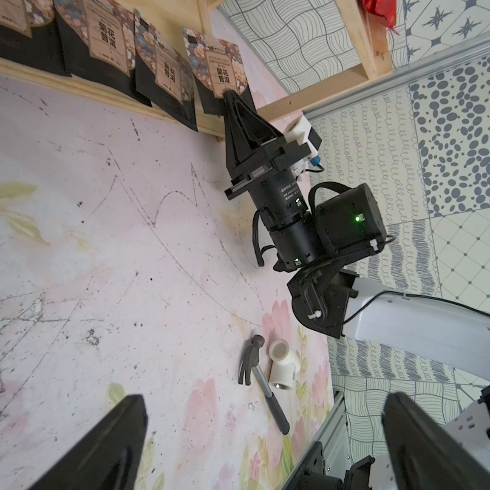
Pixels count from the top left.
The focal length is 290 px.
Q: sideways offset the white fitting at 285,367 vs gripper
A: right: 1.2 inches
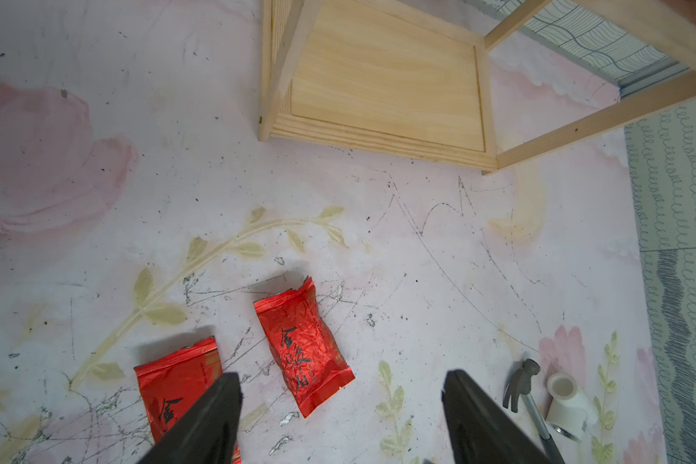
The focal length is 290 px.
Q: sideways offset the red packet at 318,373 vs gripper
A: left: 0.8 inches
